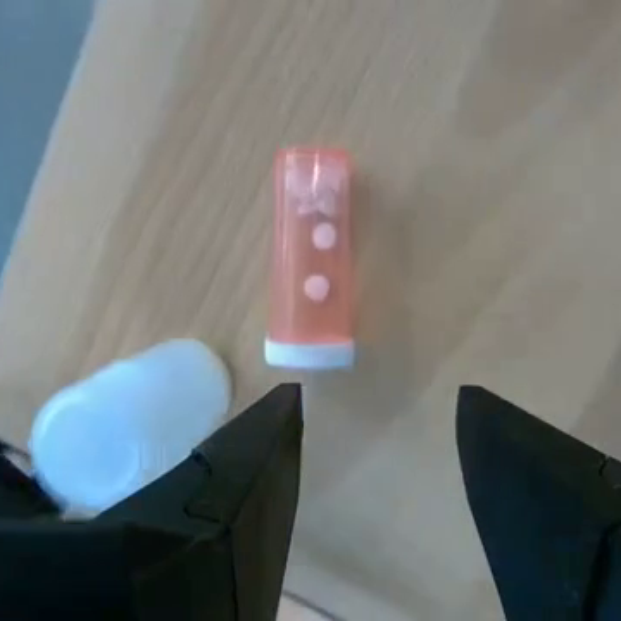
est. length of the pink bottle = 0.068 meters
required jaw opening for the pink bottle = 0.024 meters
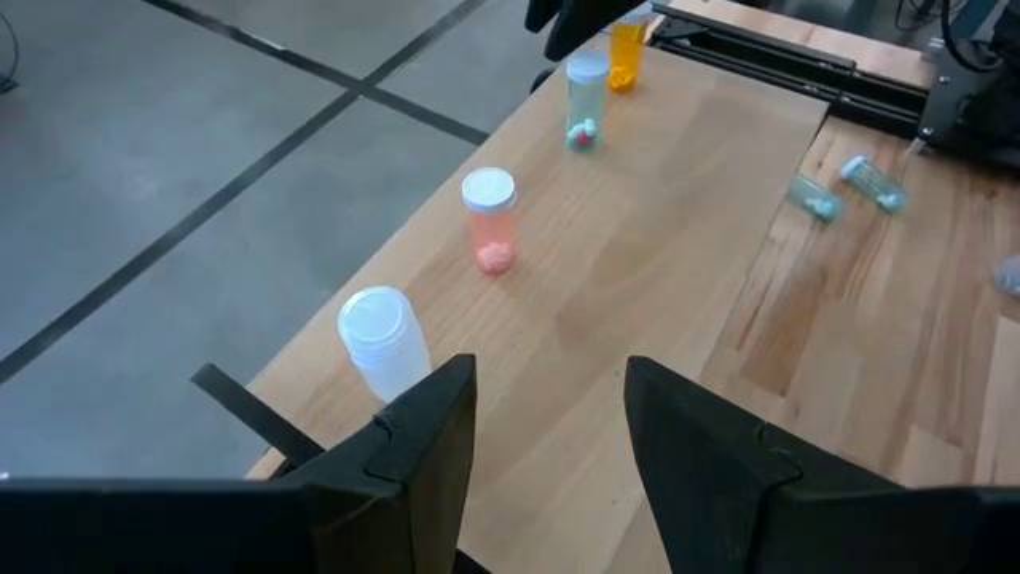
required jaw opening for the pink-red medicine bottle at x=486, y=188 = 0.022 meters
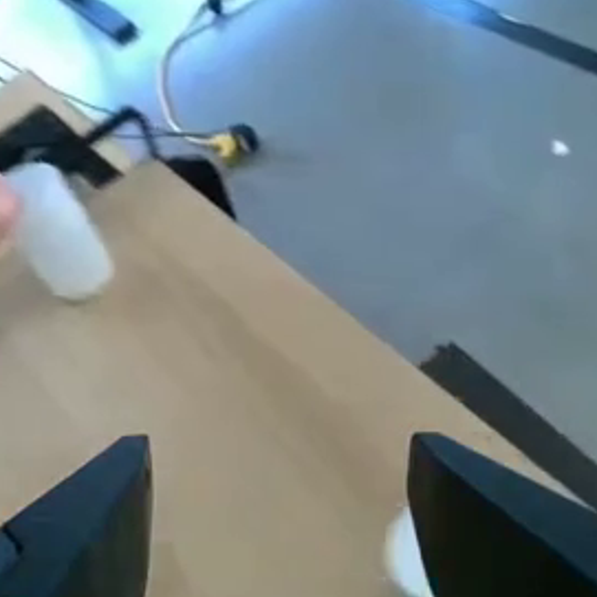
required jaw opening for the white bottle at x=60, y=243 = 0.033 meters
